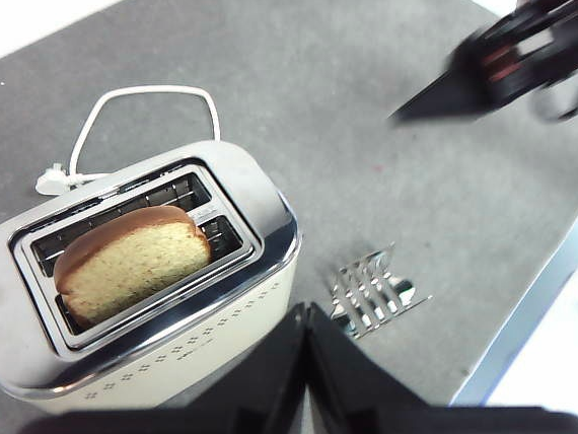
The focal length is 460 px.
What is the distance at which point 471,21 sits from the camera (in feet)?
2.768

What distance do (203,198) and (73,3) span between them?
20.35 inches

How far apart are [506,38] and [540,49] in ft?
0.074

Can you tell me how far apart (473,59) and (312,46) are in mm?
507

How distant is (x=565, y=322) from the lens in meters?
0.553

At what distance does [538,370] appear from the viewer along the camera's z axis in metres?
0.520

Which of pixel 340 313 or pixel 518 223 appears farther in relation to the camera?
pixel 518 223

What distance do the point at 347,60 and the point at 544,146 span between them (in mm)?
338

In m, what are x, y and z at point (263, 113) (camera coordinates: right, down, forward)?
(-0.038, -0.155, 0.689)

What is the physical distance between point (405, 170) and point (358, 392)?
60.2 centimetres

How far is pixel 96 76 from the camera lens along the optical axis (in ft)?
2.292

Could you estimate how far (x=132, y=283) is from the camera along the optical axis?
0.353m

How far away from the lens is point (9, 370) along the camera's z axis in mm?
313

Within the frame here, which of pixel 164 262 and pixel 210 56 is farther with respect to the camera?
pixel 210 56

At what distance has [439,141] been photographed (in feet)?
2.262

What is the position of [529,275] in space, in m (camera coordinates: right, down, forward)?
(0.309, 0.075, 0.583)

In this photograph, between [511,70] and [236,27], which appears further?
[236,27]

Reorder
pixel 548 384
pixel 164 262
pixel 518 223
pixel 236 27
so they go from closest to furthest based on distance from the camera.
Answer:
pixel 164 262, pixel 548 384, pixel 518 223, pixel 236 27

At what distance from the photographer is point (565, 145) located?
0.703 metres

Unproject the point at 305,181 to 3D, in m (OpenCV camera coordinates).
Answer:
(0.023, -0.050, 0.633)

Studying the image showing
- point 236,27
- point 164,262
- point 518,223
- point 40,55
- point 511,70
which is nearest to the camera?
point 511,70

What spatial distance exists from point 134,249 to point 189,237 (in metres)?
0.043

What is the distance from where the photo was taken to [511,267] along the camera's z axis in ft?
1.926
